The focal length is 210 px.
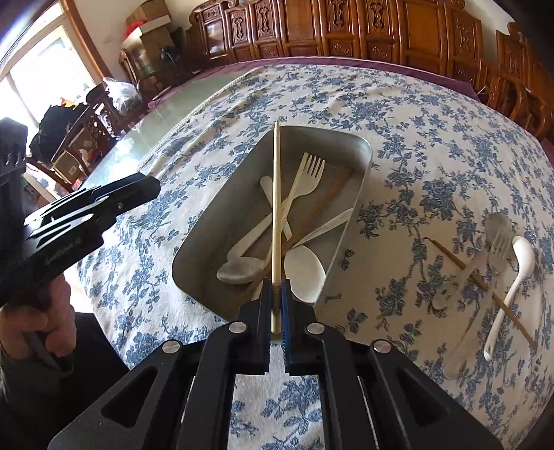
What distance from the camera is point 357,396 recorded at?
0.044m

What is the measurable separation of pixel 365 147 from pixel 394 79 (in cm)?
41.3

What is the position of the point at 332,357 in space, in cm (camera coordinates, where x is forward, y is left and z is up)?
(6.2, -1.9, -4.2)

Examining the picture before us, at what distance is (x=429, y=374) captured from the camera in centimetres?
11.4

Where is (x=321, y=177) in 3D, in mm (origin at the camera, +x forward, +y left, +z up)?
(240, -54, 65)

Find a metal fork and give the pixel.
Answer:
(499, 242)

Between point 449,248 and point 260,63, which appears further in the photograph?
point 260,63

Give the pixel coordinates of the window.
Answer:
(55, 60)

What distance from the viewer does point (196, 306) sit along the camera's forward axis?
19.6 cm

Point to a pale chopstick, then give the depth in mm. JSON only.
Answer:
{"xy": [275, 194], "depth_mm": 160}

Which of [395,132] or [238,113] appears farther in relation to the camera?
[238,113]

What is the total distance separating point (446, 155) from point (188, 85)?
3.147 feet

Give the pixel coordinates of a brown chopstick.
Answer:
(481, 284)

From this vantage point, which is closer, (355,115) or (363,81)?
(355,115)

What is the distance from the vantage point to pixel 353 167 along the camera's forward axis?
224 millimetres

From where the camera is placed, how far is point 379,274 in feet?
0.568

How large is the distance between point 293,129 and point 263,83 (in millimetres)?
375

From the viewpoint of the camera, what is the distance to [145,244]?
25.4cm

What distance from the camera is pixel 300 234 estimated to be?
0.208m

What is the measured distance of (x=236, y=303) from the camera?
7.50 inches

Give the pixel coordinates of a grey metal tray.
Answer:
(332, 244)

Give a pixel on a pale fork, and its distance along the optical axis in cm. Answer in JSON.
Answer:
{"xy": [305, 177], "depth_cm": 23.3}

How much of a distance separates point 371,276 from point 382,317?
3.9 centimetres
